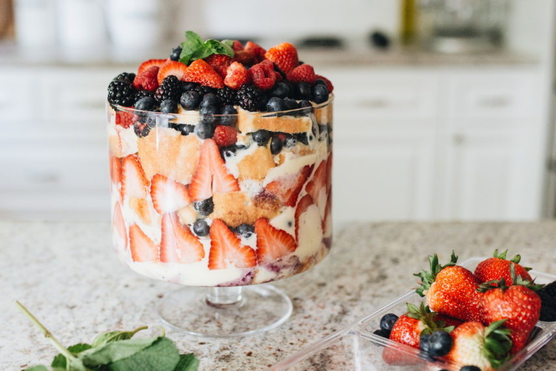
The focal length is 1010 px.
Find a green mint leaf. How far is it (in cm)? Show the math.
Position in the image: (115, 351)
Endpoints: (80, 360), (161, 336)
Apparent span = √((161 − 80)² + (360 − 336)²) = 84 px
Real span ≈ 5.9 cm
Depth = focal length × real span ÷ apparent span = 1010 × 5.9 ÷ 84 = 70.9 cm
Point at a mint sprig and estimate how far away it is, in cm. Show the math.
Position in the image: (203, 47)
Endpoints: (181, 48), (231, 47)
Apparent span = √((231 − 181)² + (48 − 47)²) = 50 px
Real span ≈ 4.1 cm
Depth = focal length × real span ÷ apparent span = 1010 × 4.1 ÷ 50 = 82.8 cm
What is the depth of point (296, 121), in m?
0.805
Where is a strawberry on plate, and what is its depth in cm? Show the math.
Position in the image: (450, 289)
Endpoints: (423, 269), (479, 317)
Apparent span = √((479 − 423)² + (317 − 269)²) = 74 px
Real span ≈ 5.7 cm
Depth = focal length × real span ÷ apparent span = 1010 × 5.7 ÷ 74 = 77.8 cm
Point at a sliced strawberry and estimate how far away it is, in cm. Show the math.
Position in the image: (211, 174)
Endpoints: (210, 196), (212, 139)
Apparent span = √((212 − 210)² + (196 − 139)²) = 57 px
Real span ≈ 4.5 cm
Depth = focal length × real span ÷ apparent span = 1010 × 4.5 ÷ 57 = 79.7 cm
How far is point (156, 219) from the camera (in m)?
0.814
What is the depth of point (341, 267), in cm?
100.2
